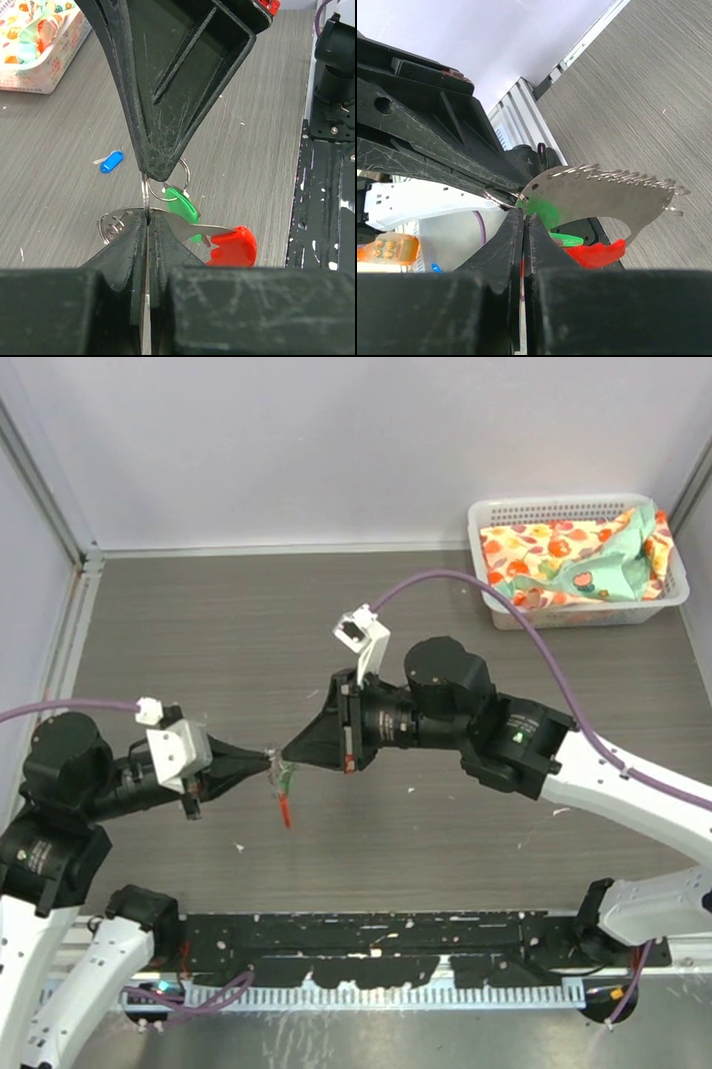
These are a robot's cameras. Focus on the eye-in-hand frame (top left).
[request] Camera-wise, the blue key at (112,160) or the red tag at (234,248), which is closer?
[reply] the red tag
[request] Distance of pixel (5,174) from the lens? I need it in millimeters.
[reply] about 560 millimeters
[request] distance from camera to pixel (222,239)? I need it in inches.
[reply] about 7.0 inches
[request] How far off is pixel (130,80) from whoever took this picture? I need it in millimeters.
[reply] about 135 millimeters
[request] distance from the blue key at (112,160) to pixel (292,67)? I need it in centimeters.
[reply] about 38.9 centimeters
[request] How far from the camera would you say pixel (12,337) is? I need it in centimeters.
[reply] about 2.9 centimeters
